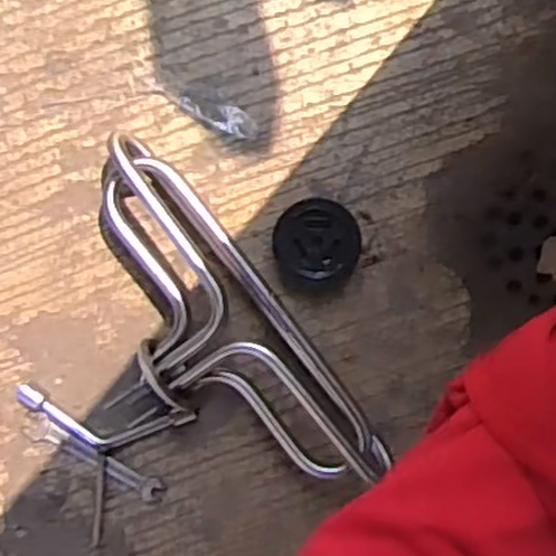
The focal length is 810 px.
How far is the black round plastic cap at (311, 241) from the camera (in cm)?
61.0
